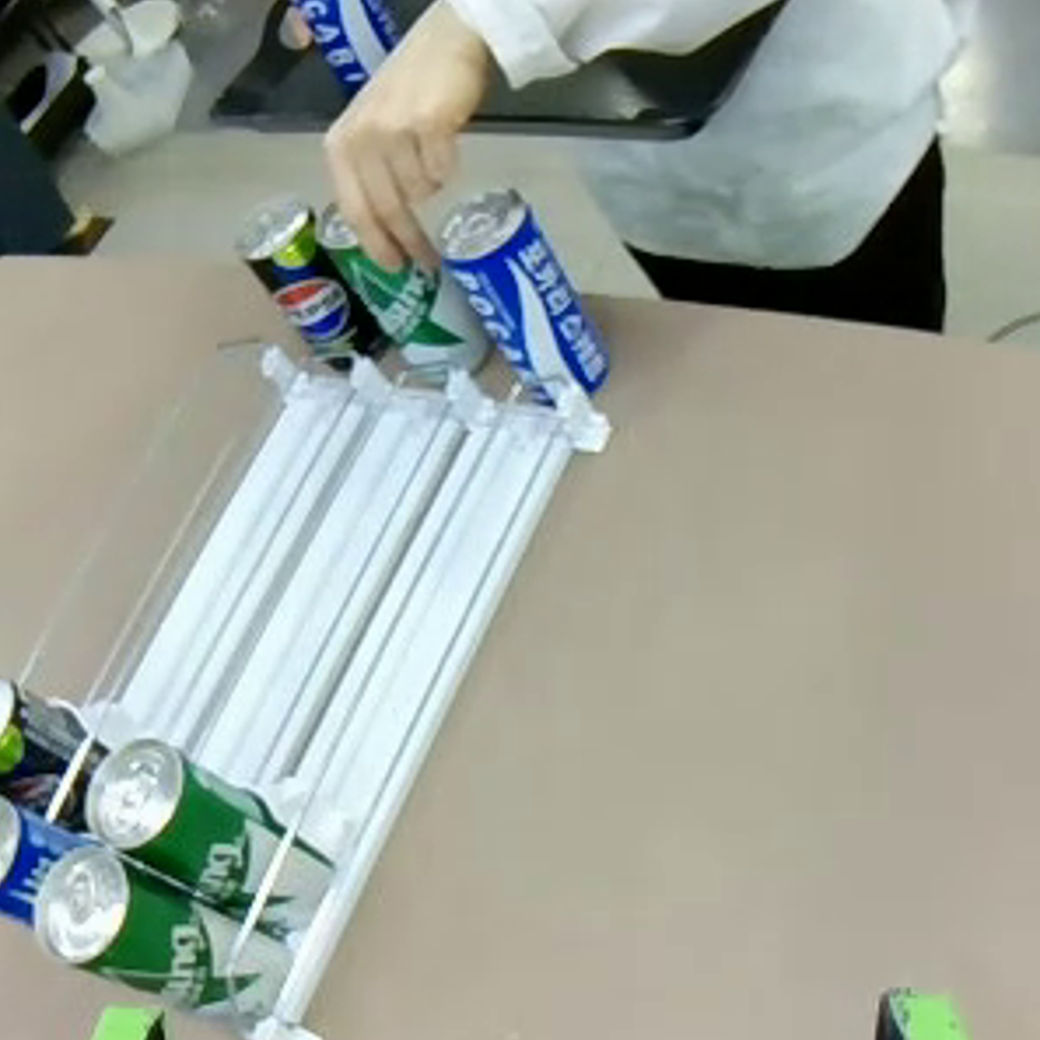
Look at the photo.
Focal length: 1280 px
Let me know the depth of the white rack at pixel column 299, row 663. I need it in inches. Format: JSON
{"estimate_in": 27.6}
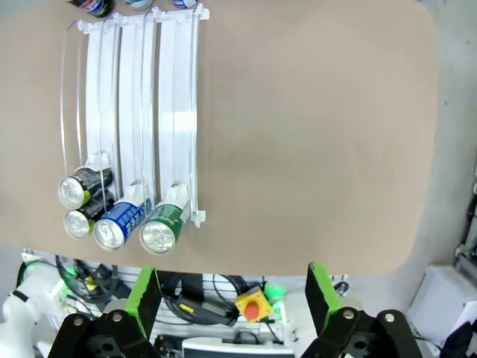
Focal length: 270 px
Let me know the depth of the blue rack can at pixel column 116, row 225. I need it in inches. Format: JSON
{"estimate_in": 14.0}
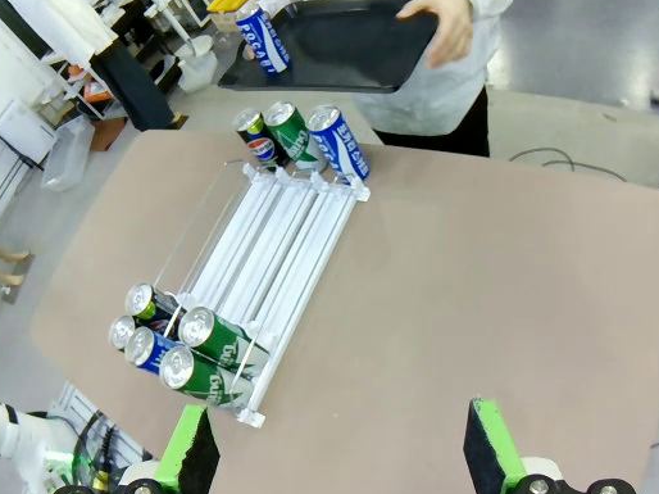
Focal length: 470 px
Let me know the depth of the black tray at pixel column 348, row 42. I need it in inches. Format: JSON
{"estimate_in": 26.6}
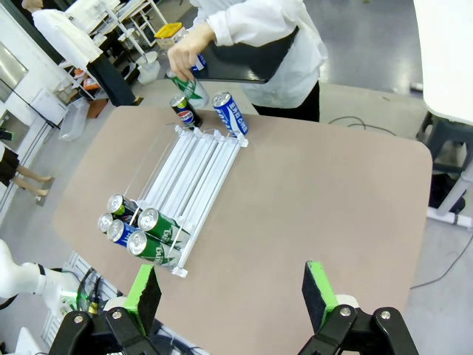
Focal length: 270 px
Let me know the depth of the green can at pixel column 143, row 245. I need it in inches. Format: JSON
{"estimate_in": 19.6}
